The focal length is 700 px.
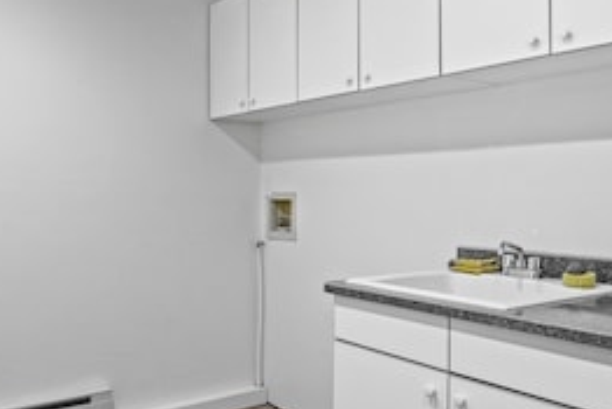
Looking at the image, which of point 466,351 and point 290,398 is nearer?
point 466,351

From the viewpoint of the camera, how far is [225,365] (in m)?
3.75

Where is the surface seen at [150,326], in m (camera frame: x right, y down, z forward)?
(-0.75, 0.60, 3.53)

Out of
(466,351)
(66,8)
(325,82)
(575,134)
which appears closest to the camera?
(466,351)

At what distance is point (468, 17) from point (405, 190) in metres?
0.96

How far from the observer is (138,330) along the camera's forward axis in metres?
3.50

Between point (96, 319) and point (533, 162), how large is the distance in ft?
7.08

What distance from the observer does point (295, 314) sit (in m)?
3.59

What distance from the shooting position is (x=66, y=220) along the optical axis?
331 cm

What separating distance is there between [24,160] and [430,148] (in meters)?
1.78

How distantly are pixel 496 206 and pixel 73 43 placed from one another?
2.08 metres

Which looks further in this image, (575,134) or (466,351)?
(575,134)

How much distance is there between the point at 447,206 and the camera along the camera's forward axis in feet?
8.85

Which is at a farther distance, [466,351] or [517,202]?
[517,202]

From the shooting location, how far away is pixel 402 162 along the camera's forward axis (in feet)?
9.57

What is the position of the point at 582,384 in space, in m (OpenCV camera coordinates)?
(0.60, 0.39, 1.44)

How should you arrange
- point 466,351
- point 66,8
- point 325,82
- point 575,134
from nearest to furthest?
point 466,351 → point 575,134 → point 325,82 → point 66,8

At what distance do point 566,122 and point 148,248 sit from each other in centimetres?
215

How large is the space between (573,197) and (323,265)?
1493 mm

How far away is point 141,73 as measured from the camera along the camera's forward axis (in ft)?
11.5

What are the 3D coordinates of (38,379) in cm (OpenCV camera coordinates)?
(-117, 78, 326)

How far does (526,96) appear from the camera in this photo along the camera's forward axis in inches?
92.3

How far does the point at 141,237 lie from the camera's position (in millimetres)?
3509
